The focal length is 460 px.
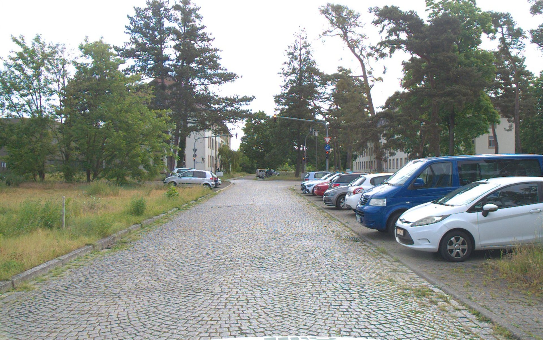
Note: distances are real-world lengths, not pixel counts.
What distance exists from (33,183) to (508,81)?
222ft

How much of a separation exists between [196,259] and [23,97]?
2698cm

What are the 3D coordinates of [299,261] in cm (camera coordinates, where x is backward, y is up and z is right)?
(-805, -157, 42)

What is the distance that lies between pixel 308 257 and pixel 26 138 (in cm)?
2721

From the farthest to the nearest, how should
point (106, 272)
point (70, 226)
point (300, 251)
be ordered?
point (70, 226) > point (300, 251) > point (106, 272)

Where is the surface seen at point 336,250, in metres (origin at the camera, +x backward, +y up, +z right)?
(-9.42, -1.62, 1.24)

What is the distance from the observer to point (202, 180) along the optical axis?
3369 centimetres

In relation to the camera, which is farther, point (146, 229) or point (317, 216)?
point (317, 216)

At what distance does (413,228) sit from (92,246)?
637 cm

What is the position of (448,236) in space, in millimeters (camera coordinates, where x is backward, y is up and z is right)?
(-8454, -1214, 3188)

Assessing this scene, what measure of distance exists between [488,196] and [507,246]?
932mm

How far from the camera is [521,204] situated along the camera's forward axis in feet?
28.1

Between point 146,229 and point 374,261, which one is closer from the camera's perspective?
point 374,261

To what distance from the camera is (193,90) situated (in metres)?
57.6

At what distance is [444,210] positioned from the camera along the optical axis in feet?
28.2

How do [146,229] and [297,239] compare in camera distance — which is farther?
[146,229]

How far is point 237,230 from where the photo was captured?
1202 centimetres

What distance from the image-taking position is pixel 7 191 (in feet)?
80.1

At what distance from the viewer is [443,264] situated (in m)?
8.11

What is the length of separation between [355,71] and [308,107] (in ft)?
67.3

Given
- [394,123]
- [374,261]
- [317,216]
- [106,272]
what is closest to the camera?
[106,272]

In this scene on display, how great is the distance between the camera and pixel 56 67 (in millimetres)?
29253

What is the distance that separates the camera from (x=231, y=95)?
54.2m
